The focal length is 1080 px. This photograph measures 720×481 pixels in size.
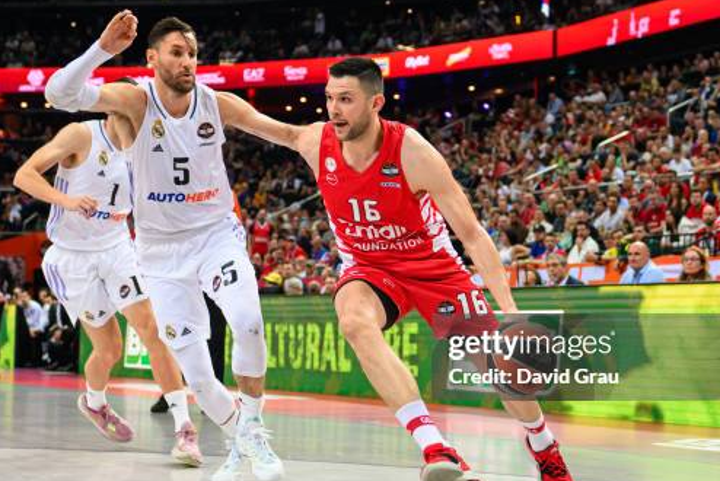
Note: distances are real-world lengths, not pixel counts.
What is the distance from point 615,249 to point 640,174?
4018 mm

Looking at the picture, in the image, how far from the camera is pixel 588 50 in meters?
29.4

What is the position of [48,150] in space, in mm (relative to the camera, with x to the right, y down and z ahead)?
(-2079, -599, 7213)

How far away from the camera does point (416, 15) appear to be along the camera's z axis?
3947 centimetres

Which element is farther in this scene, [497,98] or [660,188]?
[497,98]

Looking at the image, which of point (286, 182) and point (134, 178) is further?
point (286, 182)

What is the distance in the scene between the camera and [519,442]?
763 centimetres

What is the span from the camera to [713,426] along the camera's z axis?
8852 millimetres

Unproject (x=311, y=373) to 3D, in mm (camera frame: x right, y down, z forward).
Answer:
(-596, 1628, 13166)

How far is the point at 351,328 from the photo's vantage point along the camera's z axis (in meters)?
4.78

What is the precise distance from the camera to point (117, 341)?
24.3ft

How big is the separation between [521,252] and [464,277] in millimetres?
8878

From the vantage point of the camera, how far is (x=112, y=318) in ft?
24.6

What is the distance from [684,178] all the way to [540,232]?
7.27 feet

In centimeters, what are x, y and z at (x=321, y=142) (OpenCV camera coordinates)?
(-18, -47, 517)

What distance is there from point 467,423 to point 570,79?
25.3m

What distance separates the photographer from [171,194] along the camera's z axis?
5676 millimetres

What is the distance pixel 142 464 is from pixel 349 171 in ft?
7.64

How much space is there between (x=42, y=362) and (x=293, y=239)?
207 inches

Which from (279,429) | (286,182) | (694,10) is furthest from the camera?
(286,182)

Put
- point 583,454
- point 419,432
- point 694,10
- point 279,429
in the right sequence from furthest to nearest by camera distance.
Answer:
point 694,10 → point 279,429 → point 583,454 → point 419,432

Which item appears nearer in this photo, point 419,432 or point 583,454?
point 419,432

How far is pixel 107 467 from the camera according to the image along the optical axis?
5996 mm
